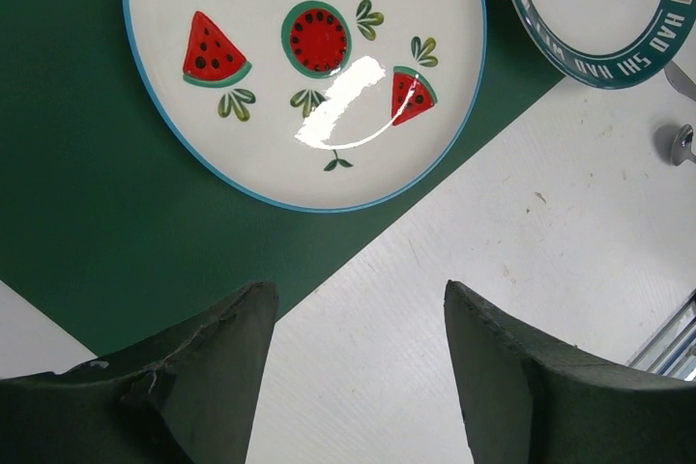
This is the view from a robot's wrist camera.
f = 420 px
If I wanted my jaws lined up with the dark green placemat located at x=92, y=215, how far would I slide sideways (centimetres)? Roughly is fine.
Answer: 15 centimetres to the left.
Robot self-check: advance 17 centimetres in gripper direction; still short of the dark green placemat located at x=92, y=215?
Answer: No.
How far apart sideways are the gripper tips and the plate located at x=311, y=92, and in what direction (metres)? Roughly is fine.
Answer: 0.03 metres to the left.
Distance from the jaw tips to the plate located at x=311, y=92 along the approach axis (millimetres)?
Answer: 142 millimetres.
